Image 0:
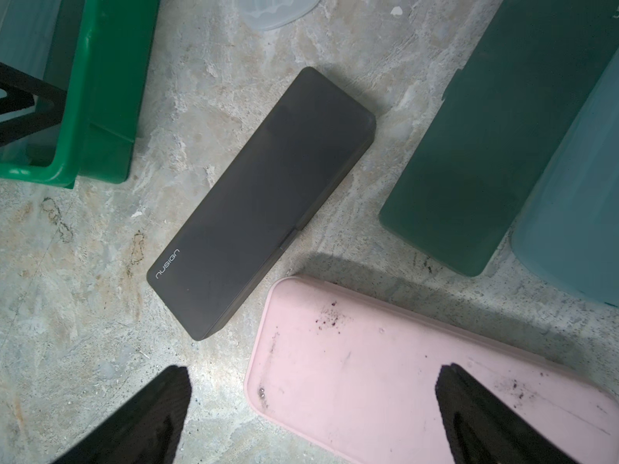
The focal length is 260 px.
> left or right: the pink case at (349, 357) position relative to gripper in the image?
right
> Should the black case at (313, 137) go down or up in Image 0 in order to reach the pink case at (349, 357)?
down
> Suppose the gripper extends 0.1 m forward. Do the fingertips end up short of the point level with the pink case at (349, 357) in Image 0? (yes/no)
no
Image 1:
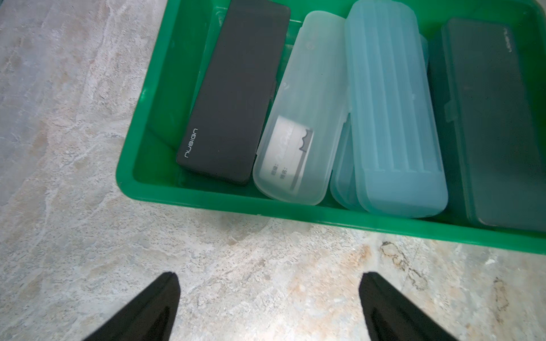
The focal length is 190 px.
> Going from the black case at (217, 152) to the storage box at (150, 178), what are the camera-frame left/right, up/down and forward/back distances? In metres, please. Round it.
0.05 m to the left, 0.02 m down, 0.02 m back
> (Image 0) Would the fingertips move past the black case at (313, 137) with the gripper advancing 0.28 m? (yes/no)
yes
